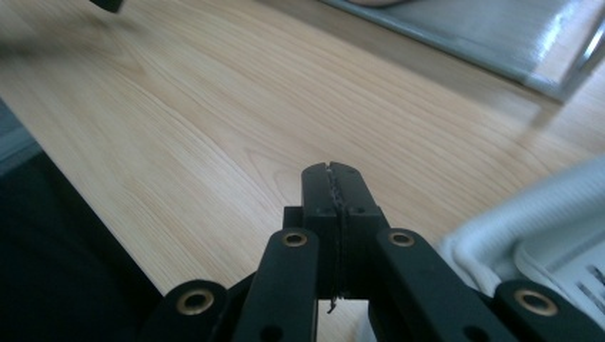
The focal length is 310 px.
the spot at pixel (270, 201) vs the spot at pixel (140, 137) farther = The spot at pixel (140, 137).
camera-to-spot at pixel (508, 100) distance = 25.3 cm.
the spot at pixel (113, 111) range from camera = 25.2 cm.
range offset the spot at pixel (248, 57) behind the spot at pixel (394, 214) = 9.5 cm.
the spot at pixel (248, 57) / the spot at pixel (140, 137) distance = 12.2 cm.
depth of the spot at pixel (487, 69) = 27.4 cm.
